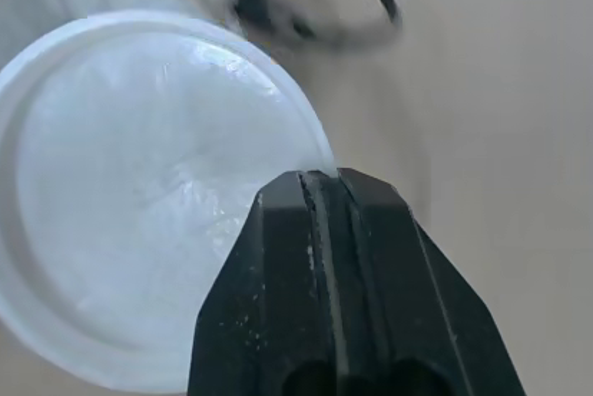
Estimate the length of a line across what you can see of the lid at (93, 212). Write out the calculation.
True size ≈ 6.5 cm
Opposite edges: (12, 332), (220, 28)
Size in the image = √((220 − 12)² + (332 − 28)²) = 368 px
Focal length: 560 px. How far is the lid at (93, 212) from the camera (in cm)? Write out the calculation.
Depth = focal length × true size ÷ size in the image = 560 × 6.5 ÷ 368 = 9.9 cm
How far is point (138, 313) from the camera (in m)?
0.103
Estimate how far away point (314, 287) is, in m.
0.063
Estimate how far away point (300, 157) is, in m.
0.107
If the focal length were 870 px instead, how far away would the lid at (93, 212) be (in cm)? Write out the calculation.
Depth = focal length × true size ÷ size in the image = 870 × 6.5 ÷ 368 = 15.4 cm
